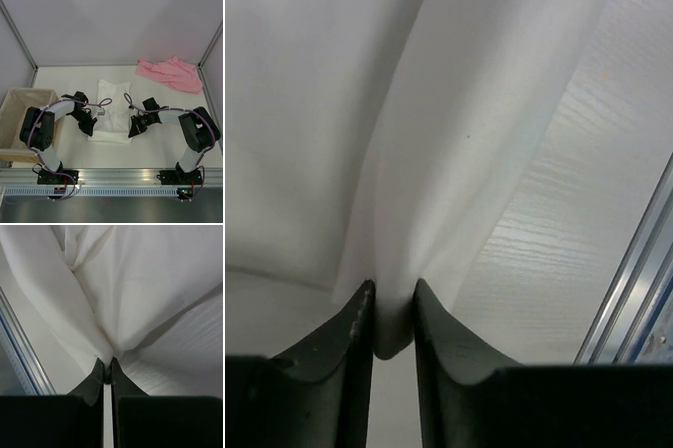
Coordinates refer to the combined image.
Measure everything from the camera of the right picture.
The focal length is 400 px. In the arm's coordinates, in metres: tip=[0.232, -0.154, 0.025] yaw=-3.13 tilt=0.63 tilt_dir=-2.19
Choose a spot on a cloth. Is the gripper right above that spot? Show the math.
Cloth: at (400, 197)
Spot straight below the gripper: (370, 265)
Offset right in the image ~ 0.006 m
Offset up in the image ~ 0.033 m
Image right, in the arm's axes = (cos(yaw), sin(yaw)) = (cos(-3.13), sin(-3.13)) = (-1.000, -0.012)
Image up, in the arm's axes = (-sin(yaw), cos(yaw)) = (0.012, -1.000)
Move = offset right * image right + offset up * image up = 0.006 * (-1.000, -0.012) + 0.033 * (0.012, -1.000) = (-0.006, -0.033) m
Goal = tip + move = (0.232, -0.154) + (-0.006, -0.033) = (0.226, -0.187) m
Distance to move = sqrt((-0.006)**2 + (-0.033)**2) = 0.034 m
Lined up (within 0.02 m)? 0.034 >= 0.02, so no
